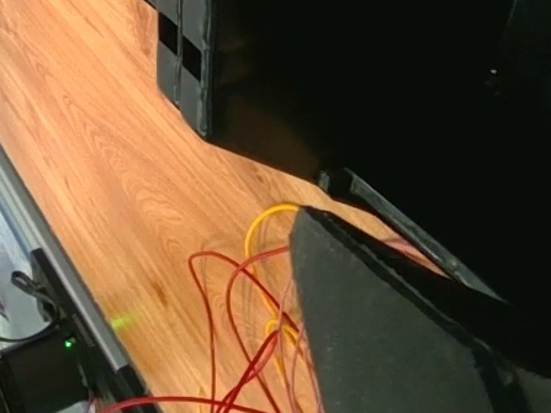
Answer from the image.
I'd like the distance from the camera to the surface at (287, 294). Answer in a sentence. The scene depth at the surface at (287, 294) is 12.8 in.
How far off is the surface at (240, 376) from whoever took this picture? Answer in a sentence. Looking through the camera, the surface at (240, 376) is about 15.8 in away.
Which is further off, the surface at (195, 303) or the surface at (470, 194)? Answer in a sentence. Of the surface at (195, 303) and the surface at (470, 194), the one sitting further away is the surface at (195, 303).
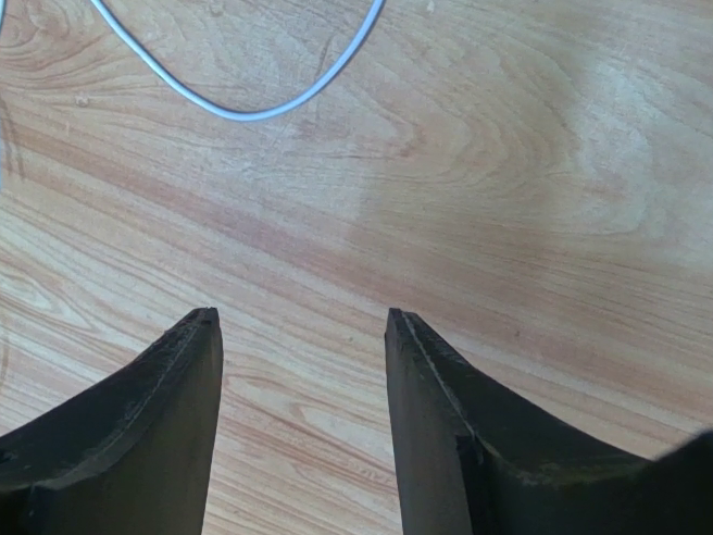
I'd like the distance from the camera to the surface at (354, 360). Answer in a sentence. The scene depth at the surface at (354, 360) is 8.2 in.
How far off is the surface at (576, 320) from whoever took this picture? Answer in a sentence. Looking through the camera, the surface at (576, 320) is about 7.4 in away.
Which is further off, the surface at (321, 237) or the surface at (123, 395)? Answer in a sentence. Of the surface at (321, 237) and the surface at (123, 395), the one sitting further away is the surface at (321, 237).
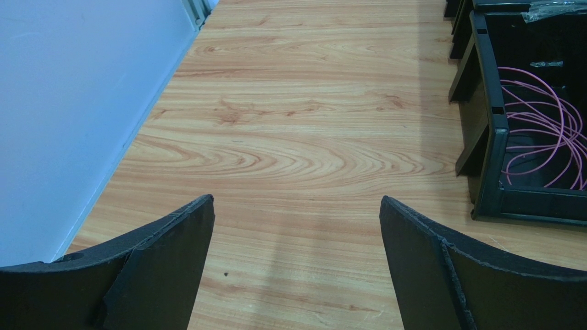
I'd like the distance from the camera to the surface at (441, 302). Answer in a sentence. The scene depth at the surface at (441, 302) is 3.4 in.
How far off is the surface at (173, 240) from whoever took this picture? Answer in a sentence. Looking through the camera, the surface at (173, 240) is about 4.0 in away.
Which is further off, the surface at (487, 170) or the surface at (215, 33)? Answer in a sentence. Of the surface at (487, 170) and the surface at (215, 33), the one sitting further away is the surface at (215, 33).
